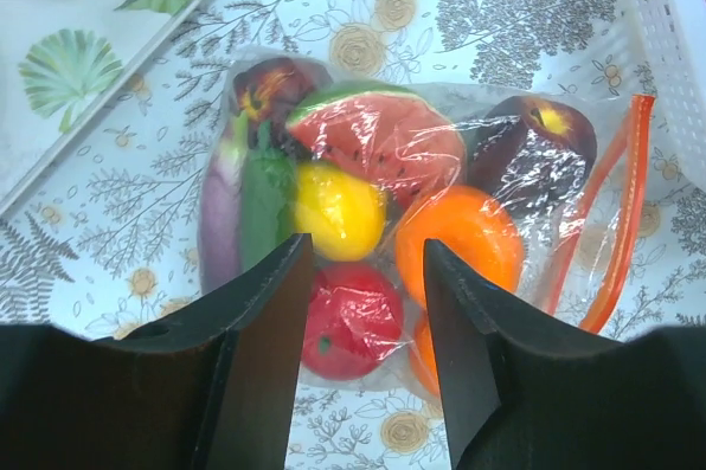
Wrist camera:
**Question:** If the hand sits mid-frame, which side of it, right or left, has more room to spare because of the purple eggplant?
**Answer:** right

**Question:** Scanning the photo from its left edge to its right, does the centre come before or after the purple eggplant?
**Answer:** after

